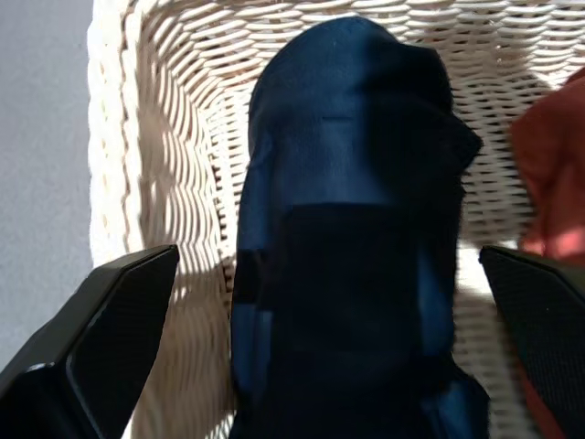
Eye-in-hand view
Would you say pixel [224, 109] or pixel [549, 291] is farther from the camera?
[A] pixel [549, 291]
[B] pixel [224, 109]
B

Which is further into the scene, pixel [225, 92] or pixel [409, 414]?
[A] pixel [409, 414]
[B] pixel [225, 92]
B

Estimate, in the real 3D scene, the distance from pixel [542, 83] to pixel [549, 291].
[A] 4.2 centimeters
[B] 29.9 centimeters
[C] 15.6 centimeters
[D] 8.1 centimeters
C

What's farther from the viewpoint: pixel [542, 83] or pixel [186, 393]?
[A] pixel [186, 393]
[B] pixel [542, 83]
B

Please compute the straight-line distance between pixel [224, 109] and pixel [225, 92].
0.8 centimeters.

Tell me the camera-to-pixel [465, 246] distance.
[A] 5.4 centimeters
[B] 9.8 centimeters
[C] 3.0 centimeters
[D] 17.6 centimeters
D

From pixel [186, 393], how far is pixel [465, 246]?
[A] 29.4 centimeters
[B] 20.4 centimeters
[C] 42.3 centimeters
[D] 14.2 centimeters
D

